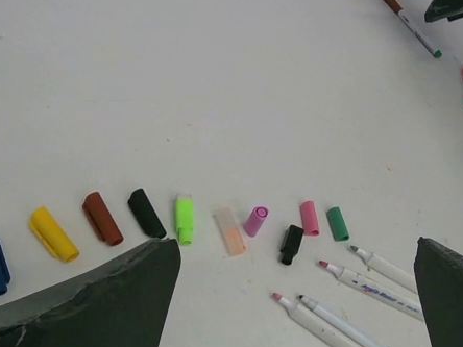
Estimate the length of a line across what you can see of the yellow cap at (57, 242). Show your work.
Real size ≈ 4.2 cm
Edges: (34, 212), (70, 260)
Size in the image = sqrt((70 - 34)^2 + (260 - 212)^2) = 60 px
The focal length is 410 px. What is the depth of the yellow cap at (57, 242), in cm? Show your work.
Distance from the camera = focal length * real size / size in the image = 410 * 4.2 / 60 = 28.7 cm
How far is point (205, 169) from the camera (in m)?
0.356
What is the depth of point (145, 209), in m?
0.306
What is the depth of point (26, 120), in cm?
31.9
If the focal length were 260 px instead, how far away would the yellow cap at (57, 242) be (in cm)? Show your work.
Distance from the camera = focal length * real size / size in the image = 260 * 4.2 / 60 = 18.2 cm
